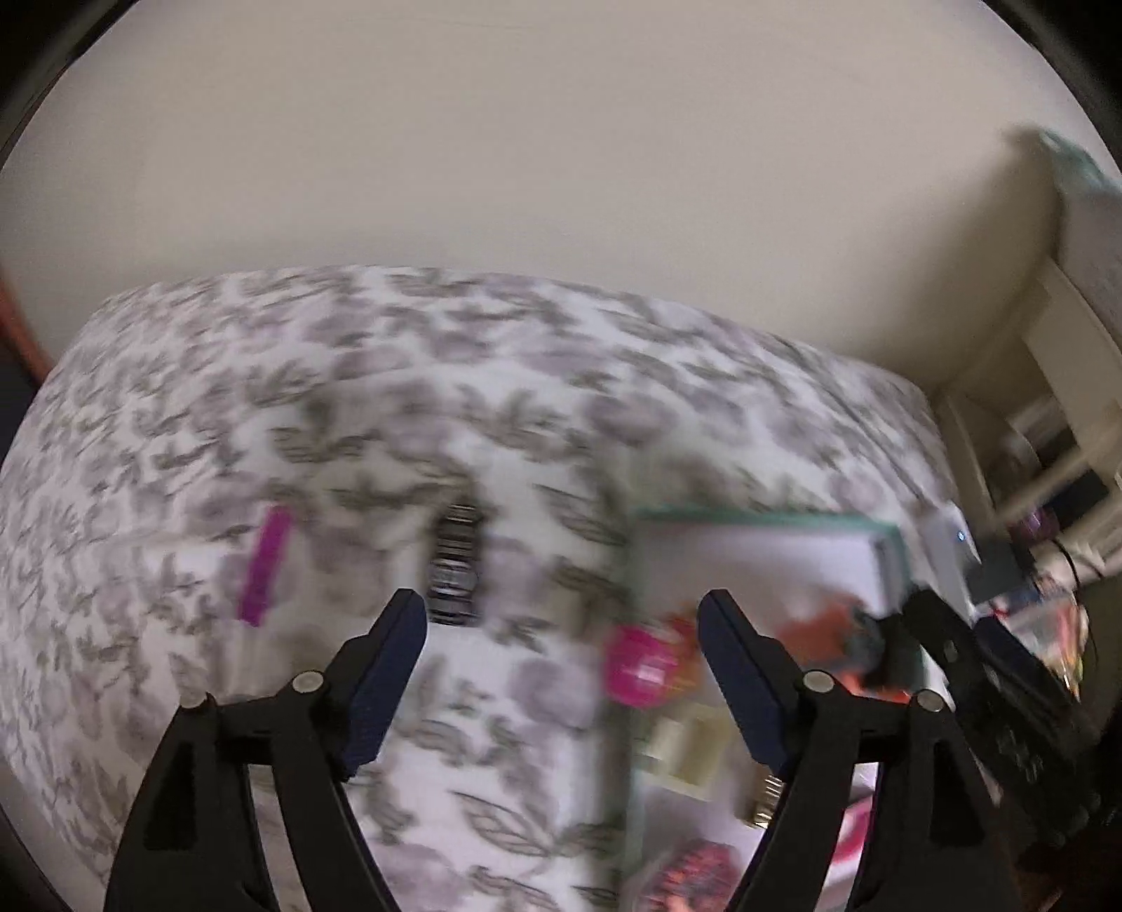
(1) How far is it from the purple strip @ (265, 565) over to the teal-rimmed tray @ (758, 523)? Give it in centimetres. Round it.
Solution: 32 centimetres
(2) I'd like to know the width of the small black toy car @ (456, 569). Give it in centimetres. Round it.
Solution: 3 centimetres
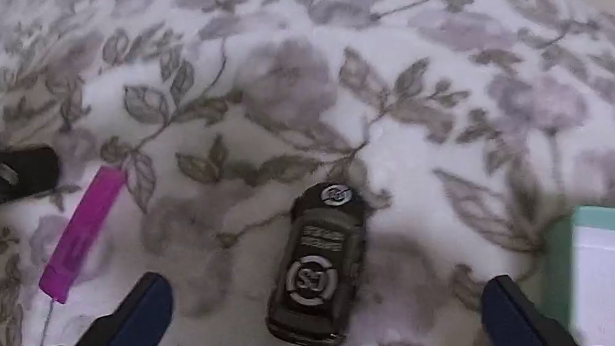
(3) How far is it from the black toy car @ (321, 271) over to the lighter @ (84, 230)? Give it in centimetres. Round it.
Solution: 13 centimetres
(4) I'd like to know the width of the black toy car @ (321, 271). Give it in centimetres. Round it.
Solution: 3 centimetres
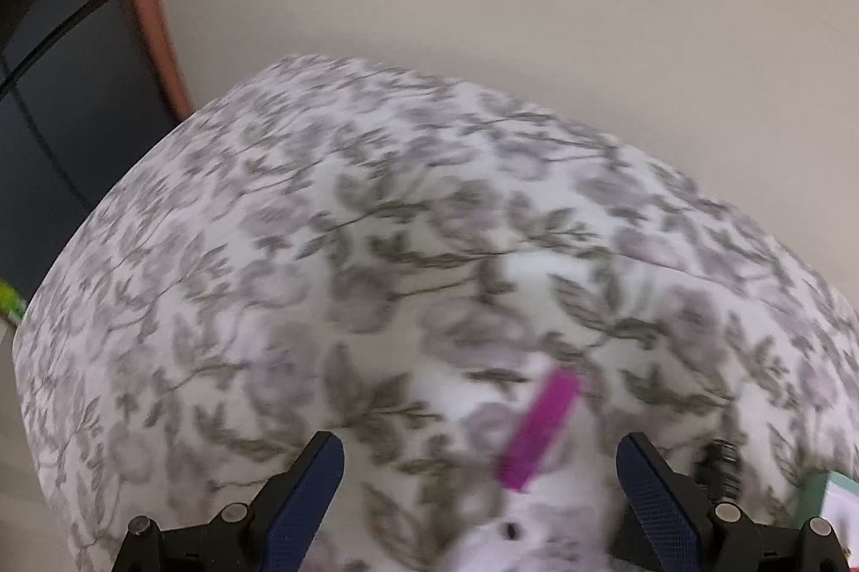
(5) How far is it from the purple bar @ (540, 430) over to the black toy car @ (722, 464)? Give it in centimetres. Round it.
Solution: 12 centimetres
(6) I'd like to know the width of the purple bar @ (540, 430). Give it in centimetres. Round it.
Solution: 2 centimetres
